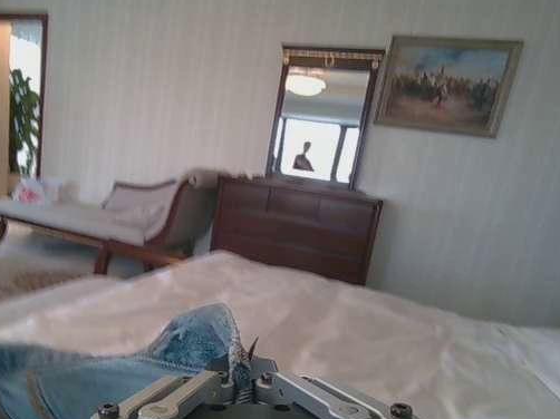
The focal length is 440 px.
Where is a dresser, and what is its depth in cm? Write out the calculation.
Position in the image: (293, 224)
Edges: (216, 207), (373, 242)
Size in pixels = √((373 - 216)² + (242 - 207)²) = 161 px
Real size ≈ 112.3 cm
Distance = focal length · real size / size in pixels = 440 · 112.3 / 161 = 306.9 cm
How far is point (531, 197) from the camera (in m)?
2.895
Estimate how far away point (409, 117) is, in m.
3.079
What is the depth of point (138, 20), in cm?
372.7
